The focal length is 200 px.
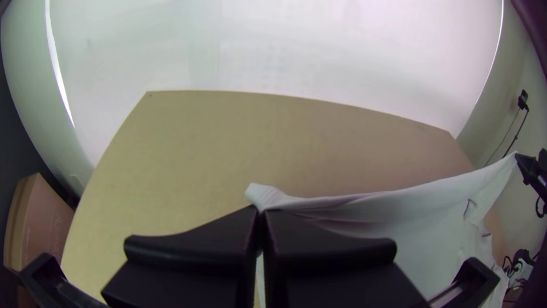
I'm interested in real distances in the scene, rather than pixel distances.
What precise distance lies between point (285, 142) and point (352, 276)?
343 millimetres

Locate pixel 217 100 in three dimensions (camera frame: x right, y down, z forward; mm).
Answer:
(-103, -134, 452)

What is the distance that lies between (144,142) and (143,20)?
1.029ft

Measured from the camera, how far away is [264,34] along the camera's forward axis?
408mm

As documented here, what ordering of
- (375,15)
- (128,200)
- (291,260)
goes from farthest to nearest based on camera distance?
(375,15)
(128,200)
(291,260)

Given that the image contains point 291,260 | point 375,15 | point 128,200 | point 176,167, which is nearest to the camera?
point 291,260

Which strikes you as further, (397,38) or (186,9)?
(397,38)

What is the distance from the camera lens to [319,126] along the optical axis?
424 mm

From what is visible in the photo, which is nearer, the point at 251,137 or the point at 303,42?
the point at 251,137

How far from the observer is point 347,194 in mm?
303

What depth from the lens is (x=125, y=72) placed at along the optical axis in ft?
1.385

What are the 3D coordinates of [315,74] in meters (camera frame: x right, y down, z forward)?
(0.149, -0.223, 0.489)

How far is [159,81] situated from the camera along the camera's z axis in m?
0.464

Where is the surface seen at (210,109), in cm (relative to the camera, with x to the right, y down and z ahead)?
(-11.3, -10.5, 42.3)

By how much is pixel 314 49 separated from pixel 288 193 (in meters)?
0.373

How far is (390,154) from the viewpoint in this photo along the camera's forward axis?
39.2 cm

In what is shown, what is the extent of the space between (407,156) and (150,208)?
0.560 m

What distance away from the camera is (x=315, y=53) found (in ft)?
1.468

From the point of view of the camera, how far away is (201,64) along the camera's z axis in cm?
44.8

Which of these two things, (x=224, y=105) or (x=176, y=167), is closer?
(x=176, y=167)

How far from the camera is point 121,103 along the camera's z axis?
19.24 inches

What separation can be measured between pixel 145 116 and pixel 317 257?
1.506 ft

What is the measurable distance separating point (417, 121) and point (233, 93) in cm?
72.5
